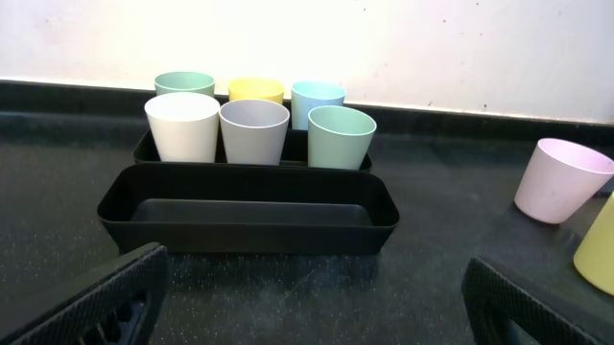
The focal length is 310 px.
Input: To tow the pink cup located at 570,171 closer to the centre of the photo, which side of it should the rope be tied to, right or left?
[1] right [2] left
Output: 2
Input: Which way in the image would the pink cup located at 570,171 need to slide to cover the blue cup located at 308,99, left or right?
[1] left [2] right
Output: 1
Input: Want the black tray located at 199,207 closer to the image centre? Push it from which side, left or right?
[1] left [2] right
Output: 1
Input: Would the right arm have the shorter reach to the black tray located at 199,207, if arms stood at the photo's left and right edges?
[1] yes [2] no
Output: 2
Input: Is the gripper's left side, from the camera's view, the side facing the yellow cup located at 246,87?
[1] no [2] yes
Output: 2
